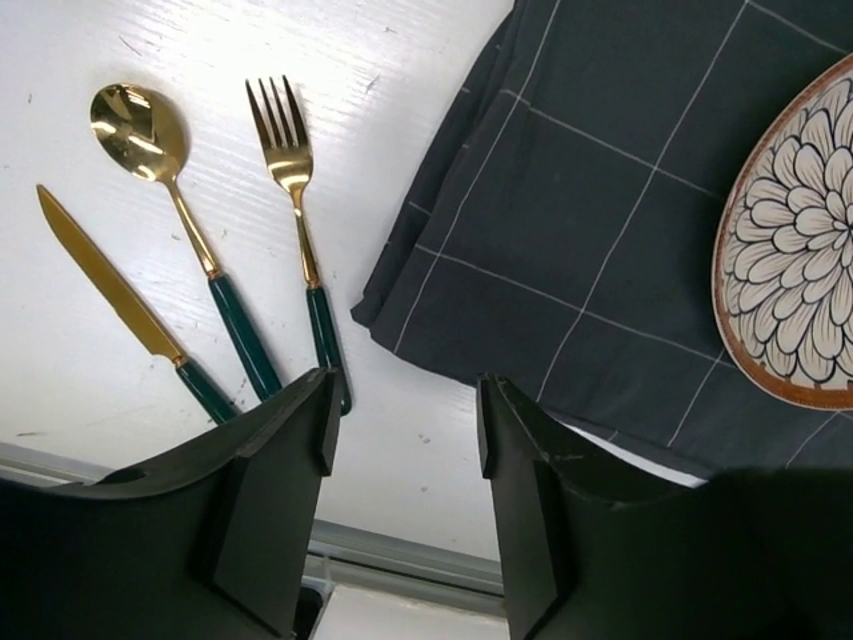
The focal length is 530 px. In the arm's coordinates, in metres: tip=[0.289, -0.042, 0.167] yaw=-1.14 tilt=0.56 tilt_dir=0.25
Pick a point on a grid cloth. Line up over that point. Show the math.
Grid cloth: at (547, 256)
Spot straight below the gripper: (387, 267)
Offset right in the picture ≈ 0.090 m
Offset up in the picture ≈ 0.005 m
Picture right, in the arm's axes = (cos(yaw), sin(yaw)) = (cos(-1.14), sin(-1.14)) = (0.418, -0.909)
Picture up, in the arm's axes = (-sin(yaw), cos(yaw)) = (0.909, 0.418)
Move = offset right × picture right + offset up × picture up = 0.090 × (0.418, -0.909) + 0.005 × (0.909, 0.418) = (0.042, -0.080) m
Target = tip + move = (0.289, -0.042) + (0.042, -0.080) = (0.331, -0.122) m
Length of the move = √(0.042² + (-0.080)²) = 0.090 m
Lined up to begin with (within 0.02 m)? 0.090 ≥ 0.02, so no
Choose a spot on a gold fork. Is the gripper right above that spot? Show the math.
Gold fork: at (288, 156)
Spot straight below the gripper: (387, 267)
Offset right in the picture ≈ -0.049 m
Offset up in the picture ≈ 0.059 m
Picture right, in the arm's axes = (cos(yaw), sin(yaw)) = (cos(-1.14), sin(-1.14)) = (0.418, -0.909)
Picture up, in the arm's axes = (-sin(yaw), cos(yaw)) = (0.909, 0.418)
Move = offset right × picture right + offset up × picture up = -0.049 × (0.418, -0.909) + 0.059 × (0.909, 0.418) = (0.033, 0.069) m
Target = tip + move = (0.289, -0.042) + (0.033, 0.069) = (0.322, 0.027) m
Length of the move = √(0.033² + 0.069²) = 0.076 m
Lined up (within 0.02 m)? 0.076 ≥ 0.02, so no
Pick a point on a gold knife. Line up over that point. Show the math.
Gold knife: at (99, 270)
Spot straight below the gripper: (387, 267)
Offset right in the picture ≈ -0.156 m
Offset up in the picture ≈ 0.000 m
Picture right, in the arm's axes = (cos(yaw), sin(yaw)) = (cos(-1.14), sin(-1.14)) = (0.418, -0.909)
Picture up, in the arm's axes = (-sin(yaw), cos(yaw)) = (0.909, 0.418)
Move = offset right × picture right + offset up × picture up = -0.156 × (0.418, -0.909) + 0.000 × (0.909, 0.418) = (-0.065, 0.142) m
Target = tip + move = (0.289, -0.042) + (-0.065, 0.142) = (0.224, 0.100) m
Length of the move = √((-0.065)² + 0.142²) = 0.156 m
Lined up to begin with (within 0.02 m)? 0.156 ≥ 0.02, so no
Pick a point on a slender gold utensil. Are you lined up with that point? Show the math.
Slender gold utensil: at (137, 127)
Spot straight below the gripper: (387, 267)
Offset right in the picture ≈ -0.120 m
Offset up in the picture ≈ 0.073 m
Picture right, in the arm's axes = (cos(yaw), sin(yaw)) = (cos(-1.14), sin(-1.14)) = (0.418, -0.909)
Picture up, in the arm's axes = (-sin(yaw), cos(yaw)) = (0.909, 0.418)
Move = offset right × picture right + offset up × picture up = -0.120 × (0.418, -0.909) + 0.073 × (0.909, 0.418) = (0.016, 0.140) m
Target = tip + move = (0.289, -0.042) + (0.016, 0.140) = (0.305, 0.098) m
Length of the move = √(0.016² + 0.140²) = 0.141 m
Lined up (within 0.02 m)? 0.141 ≥ 0.02, so no
